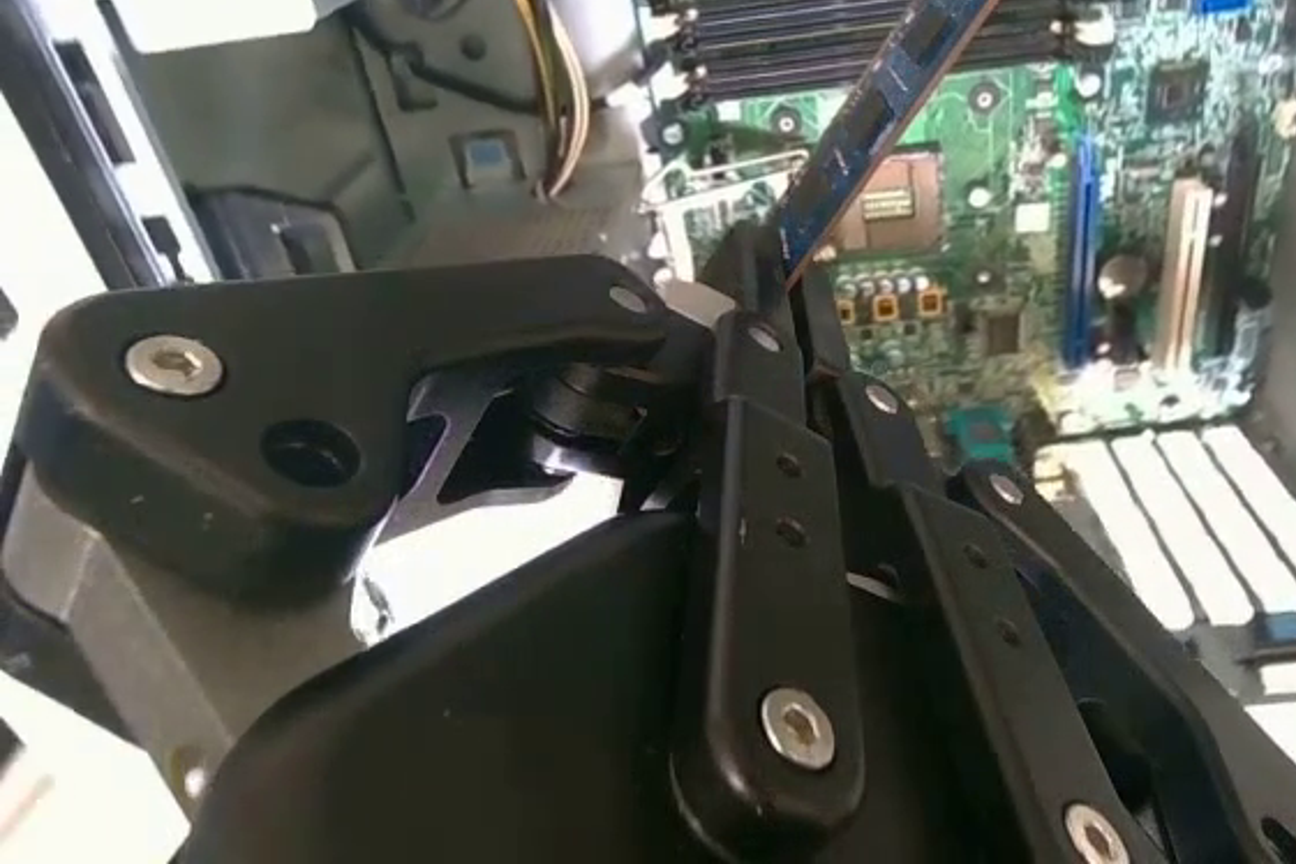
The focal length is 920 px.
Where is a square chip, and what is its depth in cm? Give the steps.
Pixel: (1179, 84)
Edge pixels: (1146, 92), (1204, 92)
Size in the image = 1204 - 1146 = 58 px
Real size ≈ 2.2 cm
Depth = focal length · real size / size in the image = 920 · 2.2 / 58 = 34.9 cm
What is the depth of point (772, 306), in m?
0.14
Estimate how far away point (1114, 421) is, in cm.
41.6
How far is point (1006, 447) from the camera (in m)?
0.39
